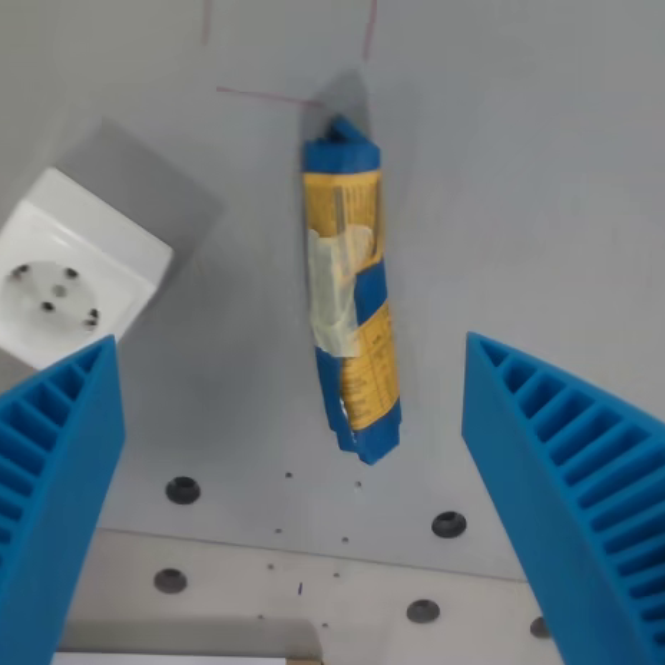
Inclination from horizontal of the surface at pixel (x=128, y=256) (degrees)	88
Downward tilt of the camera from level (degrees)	65
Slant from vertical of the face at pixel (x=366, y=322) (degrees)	41
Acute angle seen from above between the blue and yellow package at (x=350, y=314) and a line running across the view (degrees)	83
